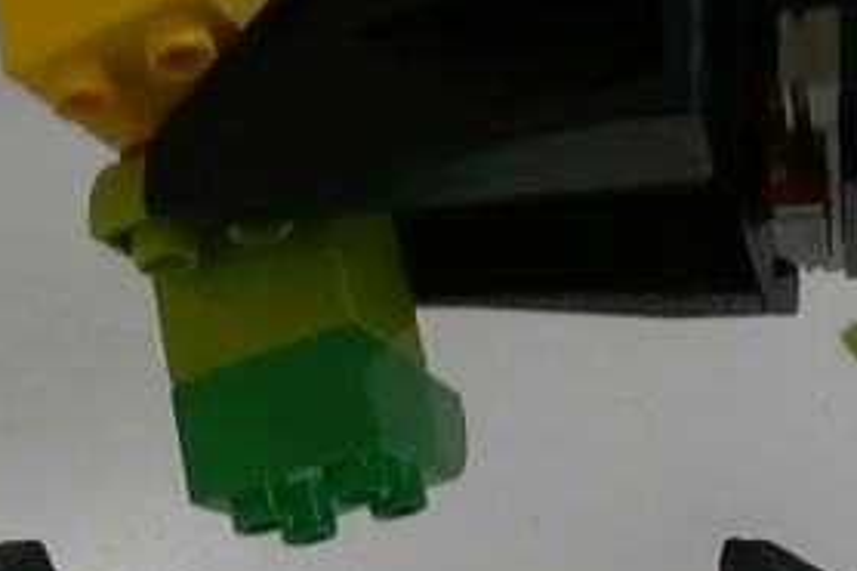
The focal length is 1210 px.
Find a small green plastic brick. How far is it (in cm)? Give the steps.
Location: (331, 424)
Edges: (295, 343), (344, 512)
Span in pixels = sqrt((344 - 295)^2 + (512 - 343)^2) = 176 px
Real span ≈ 2.6 cm
Depth = focal length * real span / span in pixels = 1210 * 2.6 / 176 = 17.9 cm
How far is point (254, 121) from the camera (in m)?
0.159
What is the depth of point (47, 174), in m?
0.444
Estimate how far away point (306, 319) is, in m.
0.175
